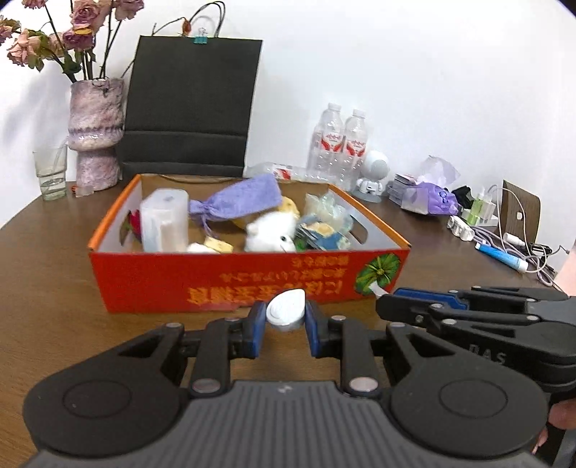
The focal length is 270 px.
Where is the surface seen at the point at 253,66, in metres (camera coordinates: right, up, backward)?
(-0.063, 0.335, -0.434)

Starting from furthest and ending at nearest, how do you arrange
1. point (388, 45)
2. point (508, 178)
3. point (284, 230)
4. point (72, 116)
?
point (508, 178)
point (388, 45)
point (72, 116)
point (284, 230)

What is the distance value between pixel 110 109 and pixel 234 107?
262mm

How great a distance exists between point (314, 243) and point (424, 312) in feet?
0.612

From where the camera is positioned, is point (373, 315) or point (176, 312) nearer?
point (176, 312)

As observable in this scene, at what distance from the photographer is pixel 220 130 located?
1.584 ft

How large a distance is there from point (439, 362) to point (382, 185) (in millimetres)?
782

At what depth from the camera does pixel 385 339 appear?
9.3 cm

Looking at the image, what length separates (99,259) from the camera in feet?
0.609

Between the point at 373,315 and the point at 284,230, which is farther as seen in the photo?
the point at 284,230

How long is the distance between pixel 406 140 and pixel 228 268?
0.712m

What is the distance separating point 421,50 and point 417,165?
375 mm

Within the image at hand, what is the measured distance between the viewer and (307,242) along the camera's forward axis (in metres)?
0.335

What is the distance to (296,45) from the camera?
0.521m

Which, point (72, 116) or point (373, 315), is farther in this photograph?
point (72, 116)

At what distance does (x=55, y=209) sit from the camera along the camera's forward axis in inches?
14.74

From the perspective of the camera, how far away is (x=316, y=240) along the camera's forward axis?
1.101 ft

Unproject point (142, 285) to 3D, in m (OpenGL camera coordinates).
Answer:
(-0.126, -0.039, -0.211)

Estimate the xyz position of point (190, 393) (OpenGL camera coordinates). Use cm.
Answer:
(-2.4, -3.8, -5.6)

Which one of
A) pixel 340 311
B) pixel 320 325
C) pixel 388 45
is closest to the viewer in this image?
pixel 320 325

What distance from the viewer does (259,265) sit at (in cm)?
23.4

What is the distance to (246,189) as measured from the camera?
0.395 meters

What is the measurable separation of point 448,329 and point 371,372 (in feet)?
0.275
